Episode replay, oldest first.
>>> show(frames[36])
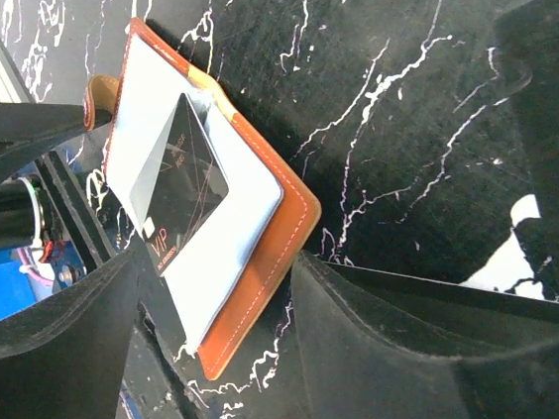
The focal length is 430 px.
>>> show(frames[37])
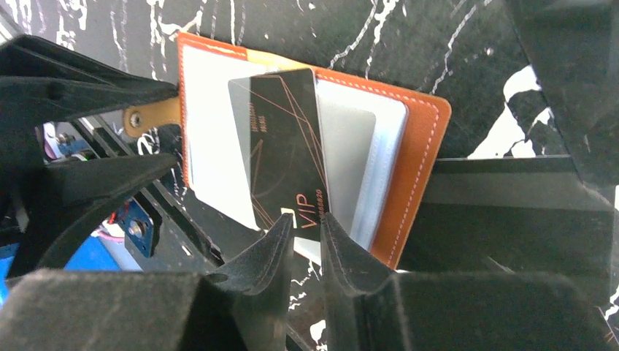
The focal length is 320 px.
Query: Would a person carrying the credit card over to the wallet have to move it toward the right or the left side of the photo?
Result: right
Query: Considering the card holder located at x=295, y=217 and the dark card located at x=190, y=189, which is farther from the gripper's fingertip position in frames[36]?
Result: dark card
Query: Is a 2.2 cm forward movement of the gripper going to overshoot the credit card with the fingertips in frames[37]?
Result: nope
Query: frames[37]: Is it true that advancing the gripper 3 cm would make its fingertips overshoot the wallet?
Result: yep
